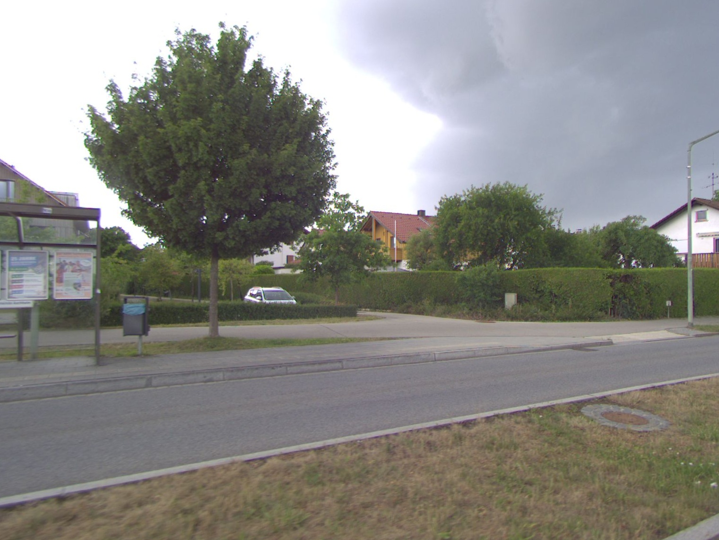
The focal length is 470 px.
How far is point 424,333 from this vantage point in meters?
12.3

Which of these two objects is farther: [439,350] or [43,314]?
[43,314]

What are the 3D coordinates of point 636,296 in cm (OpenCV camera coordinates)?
(1104, 101, 1857)

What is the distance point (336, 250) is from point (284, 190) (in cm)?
1130

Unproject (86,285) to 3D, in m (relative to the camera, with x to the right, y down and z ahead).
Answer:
(-5.27, 0.28, 8.97)

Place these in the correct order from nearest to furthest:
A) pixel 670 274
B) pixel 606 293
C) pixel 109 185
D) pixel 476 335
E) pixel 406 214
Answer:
pixel 109 185, pixel 476 335, pixel 606 293, pixel 670 274, pixel 406 214

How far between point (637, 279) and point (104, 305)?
19.1 metres

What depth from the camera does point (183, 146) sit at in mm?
8528

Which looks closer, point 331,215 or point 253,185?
point 253,185

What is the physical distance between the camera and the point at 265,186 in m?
9.38

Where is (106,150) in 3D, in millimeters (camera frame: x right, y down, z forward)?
(-4929, -2230, 9046)

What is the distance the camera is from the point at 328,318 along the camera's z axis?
52.5ft

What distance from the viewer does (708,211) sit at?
38.8 meters

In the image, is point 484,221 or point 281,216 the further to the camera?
point 484,221

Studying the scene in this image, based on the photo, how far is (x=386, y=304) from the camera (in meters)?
27.0

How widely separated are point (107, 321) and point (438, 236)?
1613cm

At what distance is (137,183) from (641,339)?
12920 mm

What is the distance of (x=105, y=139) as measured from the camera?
870 centimetres

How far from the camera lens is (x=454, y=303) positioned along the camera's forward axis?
21059mm

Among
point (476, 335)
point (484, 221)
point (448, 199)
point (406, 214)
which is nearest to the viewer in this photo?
point (476, 335)

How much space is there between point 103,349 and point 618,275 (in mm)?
18136

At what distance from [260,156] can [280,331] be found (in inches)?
190

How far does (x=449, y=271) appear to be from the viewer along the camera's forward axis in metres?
23.1
